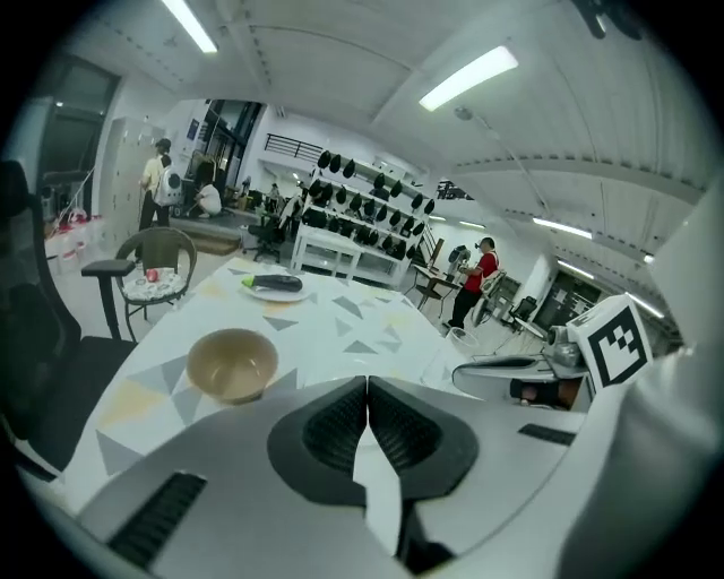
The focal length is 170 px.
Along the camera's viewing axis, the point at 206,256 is 186.5 cm out.
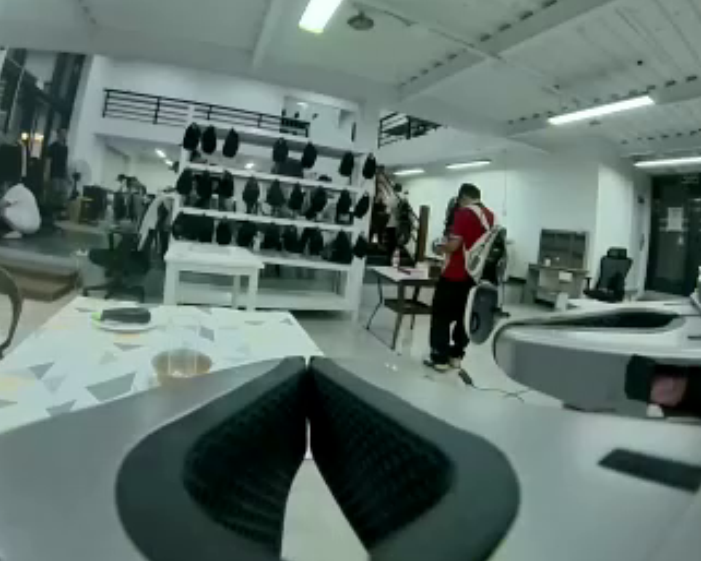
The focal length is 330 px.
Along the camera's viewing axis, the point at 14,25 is 175.6 cm out.
